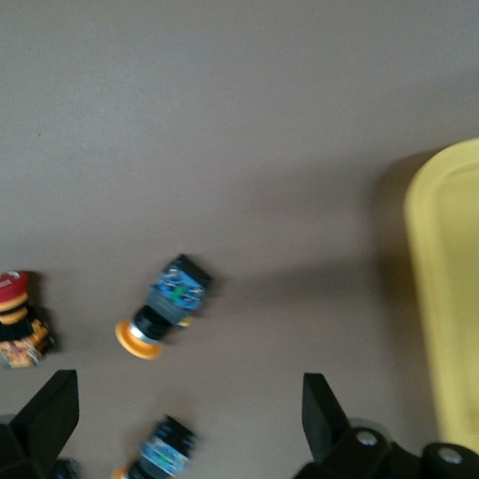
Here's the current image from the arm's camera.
Which direction and how far sideways to align the fingertips with the yellow tray near (471, 199) in cm? -> 18.6 to the right
I'm the arm. In my wrist camera, how far is the yellow tray near (471, 199) above or below where I'm pointing in cm? -> 7.7 up
What's the remaining forward stroke to the yellow tray near (471, 199) in cm? -> 11.0
